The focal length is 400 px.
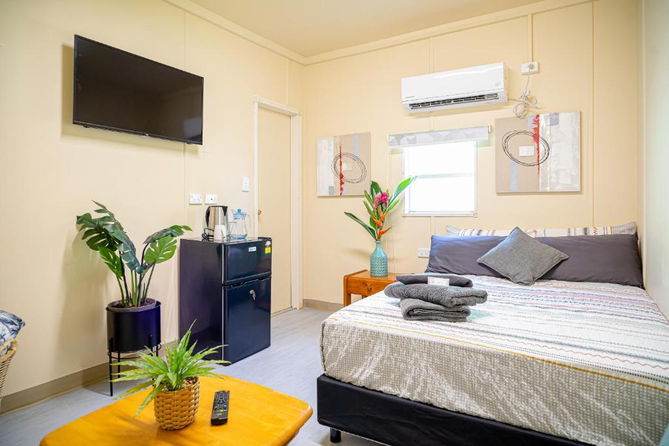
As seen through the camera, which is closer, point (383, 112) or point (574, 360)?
point (574, 360)

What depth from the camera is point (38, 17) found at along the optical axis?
242 centimetres

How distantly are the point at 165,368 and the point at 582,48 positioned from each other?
12.4 feet

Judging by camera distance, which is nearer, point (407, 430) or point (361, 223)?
point (407, 430)

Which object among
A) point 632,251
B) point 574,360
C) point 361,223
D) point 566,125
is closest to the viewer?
point 574,360

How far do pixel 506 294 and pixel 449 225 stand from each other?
1411mm

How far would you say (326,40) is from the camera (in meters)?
4.20

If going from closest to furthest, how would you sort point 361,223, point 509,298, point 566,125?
1. point 509,298
2. point 566,125
3. point 361,223

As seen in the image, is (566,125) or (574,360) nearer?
(574,360)

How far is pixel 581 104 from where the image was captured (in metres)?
3.30

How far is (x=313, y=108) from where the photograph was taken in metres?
4.66

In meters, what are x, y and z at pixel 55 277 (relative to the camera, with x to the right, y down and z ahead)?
(-1.76, 0.34, 2.51)

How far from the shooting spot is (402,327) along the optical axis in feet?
6.07

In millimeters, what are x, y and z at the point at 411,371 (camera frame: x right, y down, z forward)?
(335, 648, 1740)

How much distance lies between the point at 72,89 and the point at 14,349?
5.38 feet

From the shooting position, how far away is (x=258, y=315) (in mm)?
3238

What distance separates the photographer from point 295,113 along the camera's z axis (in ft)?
15.0

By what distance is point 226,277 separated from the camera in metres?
2.95

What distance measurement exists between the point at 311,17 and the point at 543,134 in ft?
7.60

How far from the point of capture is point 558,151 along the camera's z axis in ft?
11.0

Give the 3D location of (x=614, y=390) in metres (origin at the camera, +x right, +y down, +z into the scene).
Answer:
(0.97, 0.58, 1.38)

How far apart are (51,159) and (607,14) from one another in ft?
13.9

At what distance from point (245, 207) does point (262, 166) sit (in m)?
0.56
